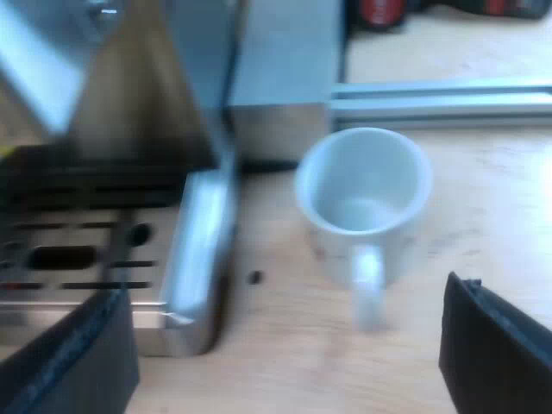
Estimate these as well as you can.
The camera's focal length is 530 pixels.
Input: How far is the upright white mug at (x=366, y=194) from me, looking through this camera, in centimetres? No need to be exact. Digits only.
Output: 40
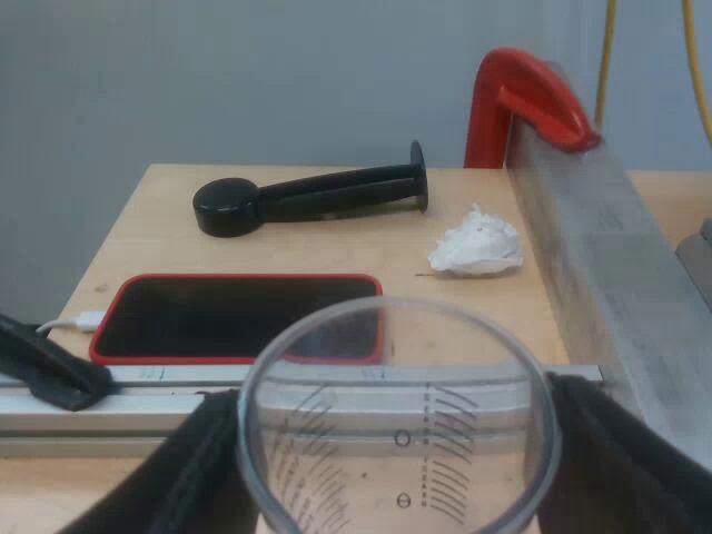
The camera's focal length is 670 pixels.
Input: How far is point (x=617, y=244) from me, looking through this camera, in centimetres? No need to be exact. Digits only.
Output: 35
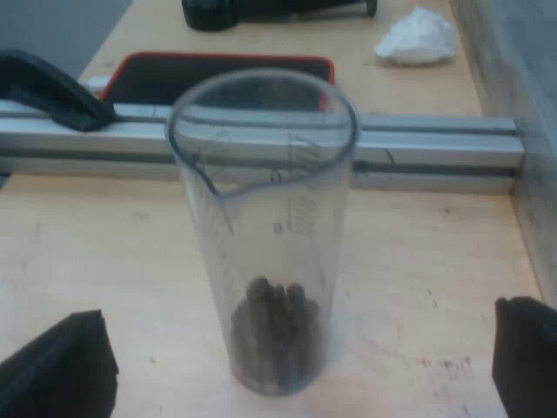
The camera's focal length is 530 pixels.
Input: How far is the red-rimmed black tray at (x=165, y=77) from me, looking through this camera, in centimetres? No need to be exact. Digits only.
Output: 35
